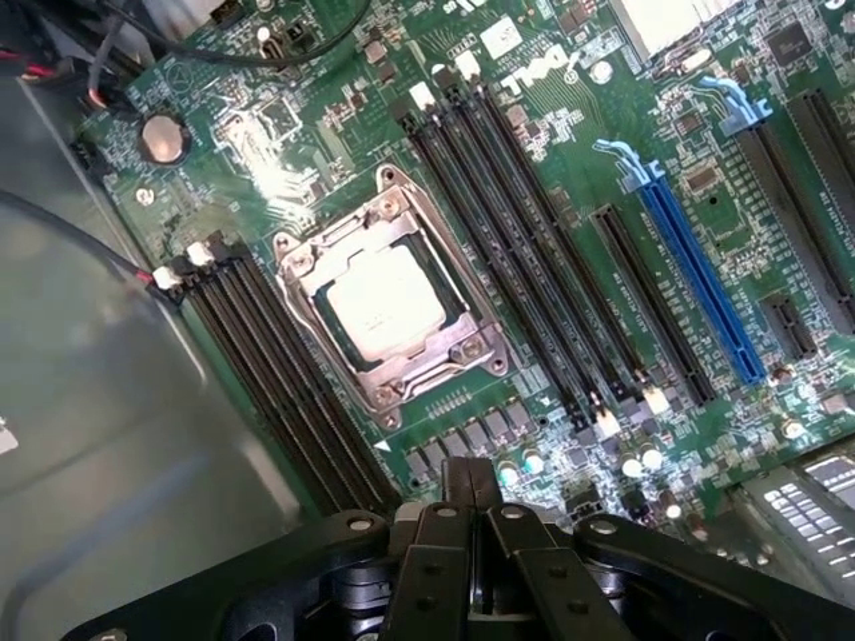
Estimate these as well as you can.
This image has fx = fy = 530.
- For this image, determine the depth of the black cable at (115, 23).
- 20.5 cm.
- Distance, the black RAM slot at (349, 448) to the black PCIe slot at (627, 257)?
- 14.9 cm.
